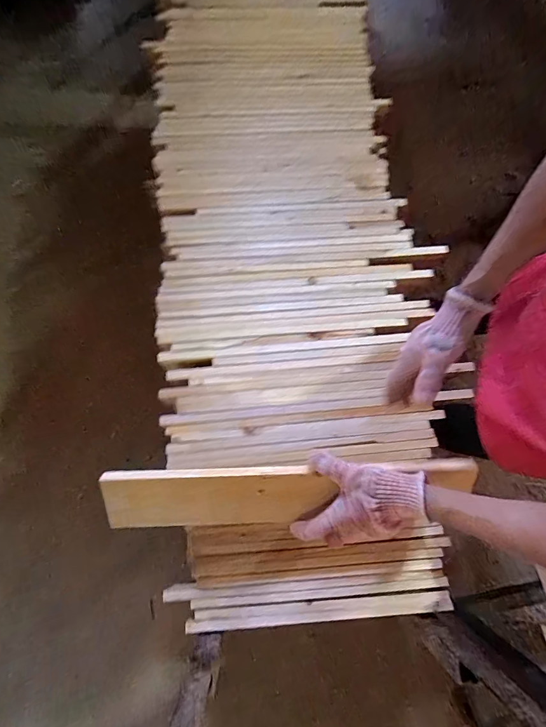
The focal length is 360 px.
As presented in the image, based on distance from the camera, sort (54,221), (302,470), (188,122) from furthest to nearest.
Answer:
(54,221), (188,122), (302,470)

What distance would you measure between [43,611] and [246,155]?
4.195 feet

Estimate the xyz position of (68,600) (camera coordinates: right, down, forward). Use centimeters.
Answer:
(-56.6, 66.2, 95.9)

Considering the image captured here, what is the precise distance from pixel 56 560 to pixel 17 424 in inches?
16.31

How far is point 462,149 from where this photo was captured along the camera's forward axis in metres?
1.256

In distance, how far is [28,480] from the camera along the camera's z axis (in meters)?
1.034

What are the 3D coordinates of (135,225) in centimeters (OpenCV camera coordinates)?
(-47.0, -46.5, 124.2)

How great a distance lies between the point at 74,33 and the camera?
3.817ft

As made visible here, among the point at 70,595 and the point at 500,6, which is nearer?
the point at 70,595

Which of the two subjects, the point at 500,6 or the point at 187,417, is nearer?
the point at 187,417

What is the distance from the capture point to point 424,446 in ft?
2.145

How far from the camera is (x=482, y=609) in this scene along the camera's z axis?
87.6cm

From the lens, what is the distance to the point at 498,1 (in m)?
1.232

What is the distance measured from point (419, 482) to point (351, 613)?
1.296ft

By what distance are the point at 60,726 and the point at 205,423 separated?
95.0cm

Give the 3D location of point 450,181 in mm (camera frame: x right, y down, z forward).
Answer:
(607, -617, 1268)

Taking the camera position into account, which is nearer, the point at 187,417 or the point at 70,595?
the point at 187,417

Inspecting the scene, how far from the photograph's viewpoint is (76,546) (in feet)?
3.285

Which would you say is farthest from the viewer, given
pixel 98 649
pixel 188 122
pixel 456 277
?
pixel 456 277

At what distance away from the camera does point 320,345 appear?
70.2 centimetres

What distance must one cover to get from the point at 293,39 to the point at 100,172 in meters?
0.659

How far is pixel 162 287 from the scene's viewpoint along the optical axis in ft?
2.351

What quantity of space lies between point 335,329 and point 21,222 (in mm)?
1068
